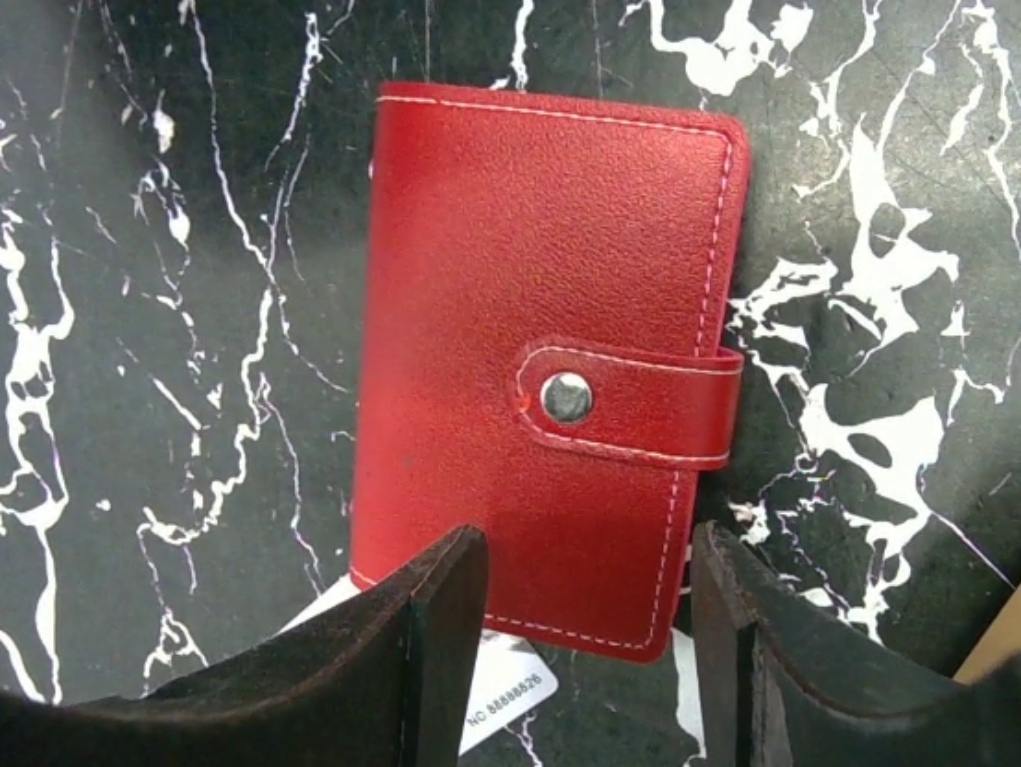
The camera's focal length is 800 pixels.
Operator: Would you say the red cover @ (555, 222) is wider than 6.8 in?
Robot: nope
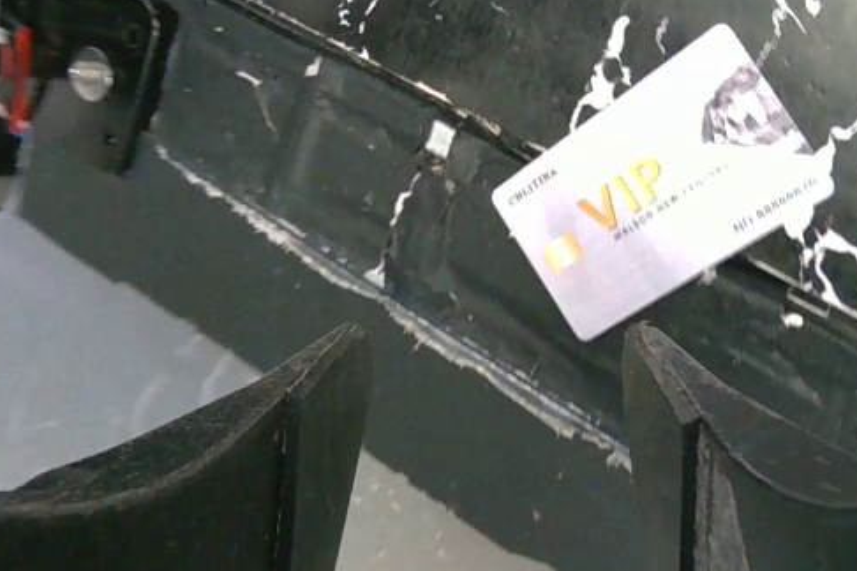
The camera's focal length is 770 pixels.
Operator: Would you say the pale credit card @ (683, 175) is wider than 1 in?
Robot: yep
